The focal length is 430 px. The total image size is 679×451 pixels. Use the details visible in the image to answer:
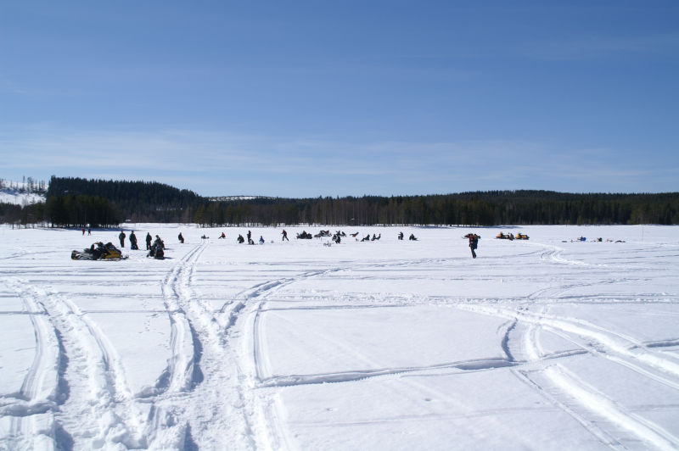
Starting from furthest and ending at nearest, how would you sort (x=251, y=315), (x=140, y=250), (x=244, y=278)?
(x=140, y=250)
(x=244, y=278)
(x=251, y=315)

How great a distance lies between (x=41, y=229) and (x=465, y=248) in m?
75.3

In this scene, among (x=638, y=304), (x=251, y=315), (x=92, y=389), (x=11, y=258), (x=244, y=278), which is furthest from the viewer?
(x=11, y=258)

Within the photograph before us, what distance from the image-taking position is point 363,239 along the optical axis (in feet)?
145

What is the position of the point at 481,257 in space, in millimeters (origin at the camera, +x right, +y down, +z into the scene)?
(8439, 1889, 25453)

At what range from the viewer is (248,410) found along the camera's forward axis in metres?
4.58

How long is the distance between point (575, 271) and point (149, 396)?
722 inches

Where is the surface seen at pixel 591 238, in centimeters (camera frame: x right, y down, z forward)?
(2925, 153, 4984)

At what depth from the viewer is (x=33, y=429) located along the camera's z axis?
4133mm

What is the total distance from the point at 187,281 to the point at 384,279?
6983 millimetres

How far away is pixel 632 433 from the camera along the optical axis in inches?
164

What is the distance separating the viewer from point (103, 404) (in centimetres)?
467

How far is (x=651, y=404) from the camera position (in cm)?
481

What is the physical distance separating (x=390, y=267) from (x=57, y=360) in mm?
15209

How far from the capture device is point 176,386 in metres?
5.20

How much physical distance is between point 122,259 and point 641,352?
22.8 metres

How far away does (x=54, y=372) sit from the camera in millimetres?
5598

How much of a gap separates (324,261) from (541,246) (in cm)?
2212

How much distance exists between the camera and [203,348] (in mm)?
6809

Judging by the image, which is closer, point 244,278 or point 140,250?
point 244,278

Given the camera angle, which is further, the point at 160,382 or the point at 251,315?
the point at 251,315

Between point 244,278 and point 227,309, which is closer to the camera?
point 227,309

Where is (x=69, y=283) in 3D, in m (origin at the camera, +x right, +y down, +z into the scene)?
(-8.70, 1.87, 13.80)
